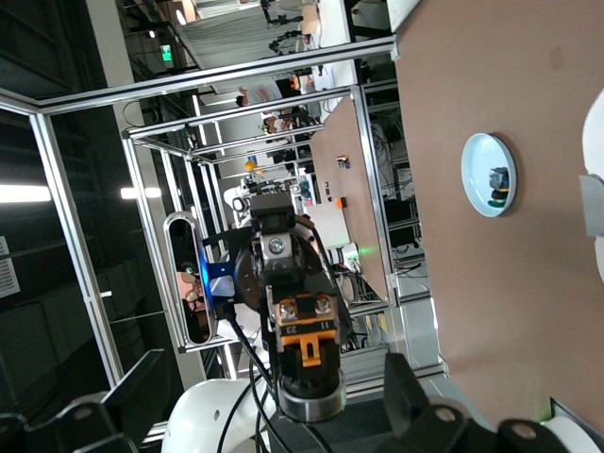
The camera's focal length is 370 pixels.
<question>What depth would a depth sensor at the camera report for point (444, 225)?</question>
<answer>It's about 43.1 inches away.</answer>
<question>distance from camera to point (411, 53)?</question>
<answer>42.6 inches from the camera.</answer>
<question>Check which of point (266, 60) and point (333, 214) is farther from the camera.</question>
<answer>Farther: point (333, 214)</answer>
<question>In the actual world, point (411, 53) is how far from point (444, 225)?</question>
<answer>20.6 inches</answer>
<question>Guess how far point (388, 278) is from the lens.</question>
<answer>Point (388, 278) sits about 78.6 inches away.</answer>
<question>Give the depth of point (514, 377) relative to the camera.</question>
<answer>Maybe 34.3 inches.</answer>
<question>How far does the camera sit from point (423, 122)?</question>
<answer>It's 43.5 inches away.</answer>
